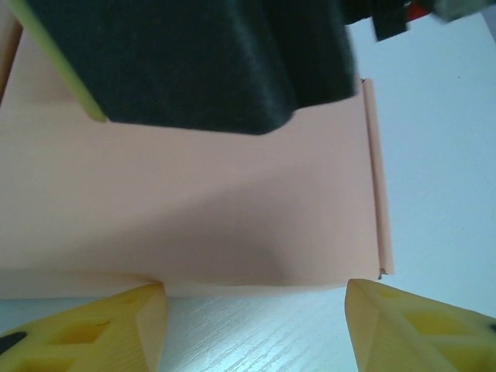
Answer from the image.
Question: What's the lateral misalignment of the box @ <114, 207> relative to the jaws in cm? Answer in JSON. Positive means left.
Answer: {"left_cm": 3.9}

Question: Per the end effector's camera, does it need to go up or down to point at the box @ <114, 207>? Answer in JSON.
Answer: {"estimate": "up"}

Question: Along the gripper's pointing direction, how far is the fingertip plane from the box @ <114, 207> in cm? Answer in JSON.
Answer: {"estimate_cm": 0.6}

